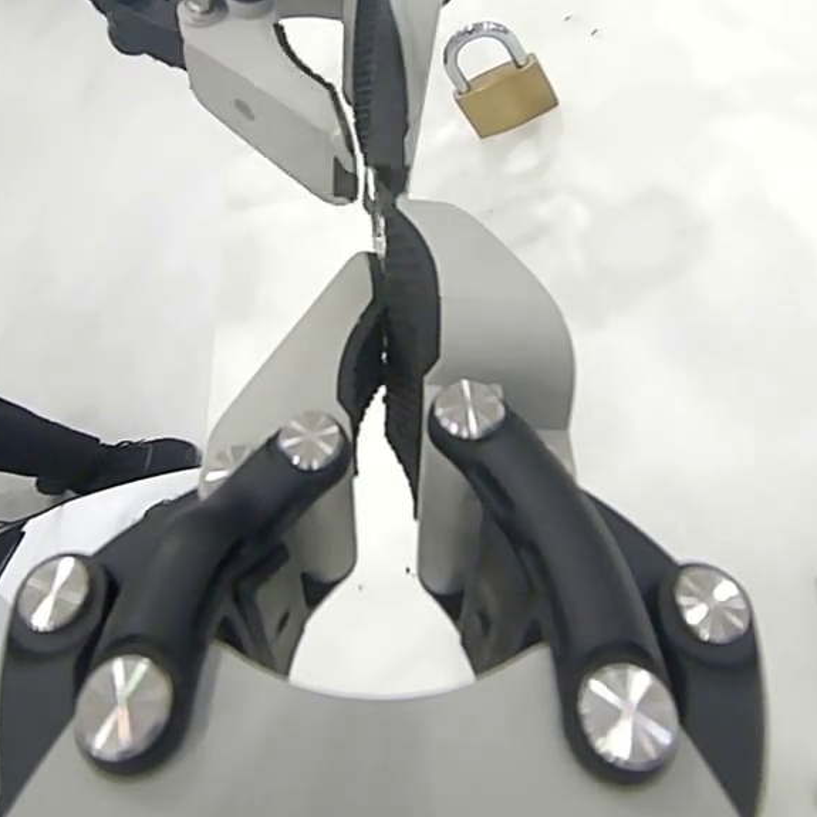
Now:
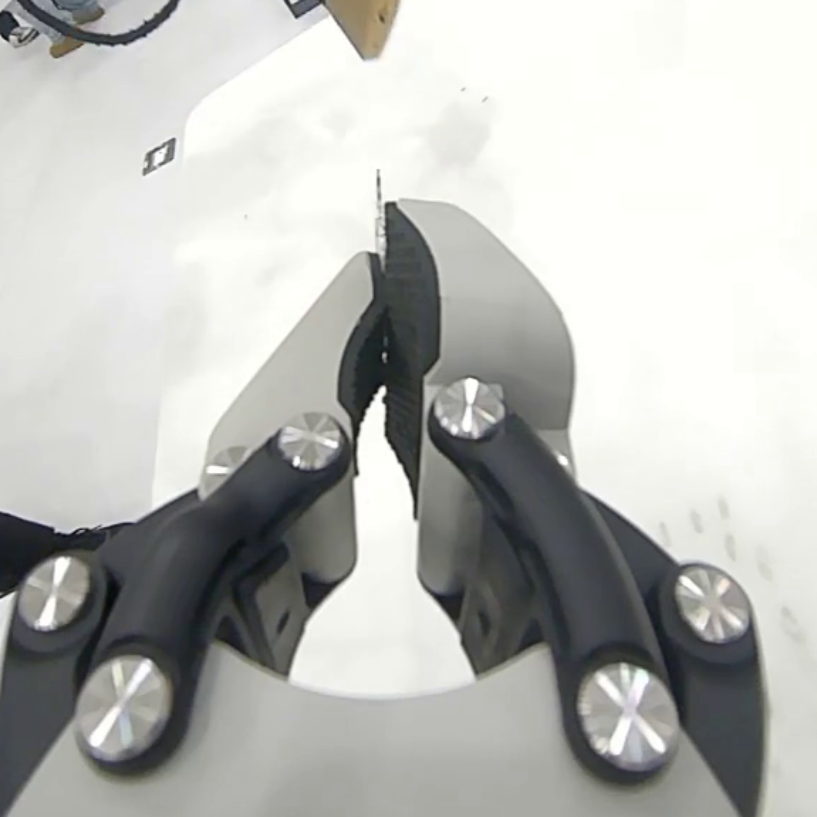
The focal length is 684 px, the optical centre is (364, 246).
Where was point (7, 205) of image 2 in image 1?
[55, 114]
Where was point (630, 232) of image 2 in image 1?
[775, 208]
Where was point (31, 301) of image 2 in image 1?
[77, 214]
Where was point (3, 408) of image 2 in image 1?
[49, 318]
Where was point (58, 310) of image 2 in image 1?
[104, 224]
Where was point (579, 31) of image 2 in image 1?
out of view
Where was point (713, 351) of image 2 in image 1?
out of view
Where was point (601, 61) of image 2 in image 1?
out of view
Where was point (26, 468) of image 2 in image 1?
[70, 378]
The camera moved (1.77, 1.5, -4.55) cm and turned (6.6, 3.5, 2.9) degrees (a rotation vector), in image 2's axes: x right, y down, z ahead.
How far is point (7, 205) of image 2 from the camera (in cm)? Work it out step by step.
In image 1: (55, 114)
Lens distortion: too large to triangulate
Estimated depth ≈ 252.5 cm
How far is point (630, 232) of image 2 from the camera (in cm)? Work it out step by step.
In image 1: (775, 208)
Lens distortion: small
Corrected for the turn = (775, 208) rotated by (-6.6, -3.5, -2.9) degrees = (719, 268)
Shift in x = 719 - 630 = 89 px
Pixels from centre = 719 - 364 = 355 px
Depth = (focal length * move right - pixels from centre * move ahead) / shift = (684 * 1.77 - 355 * (-4.55)) / 89 = (1210.68 - (-1615.25)) / 89 = 2825.93 / 89 = 31.8 cm
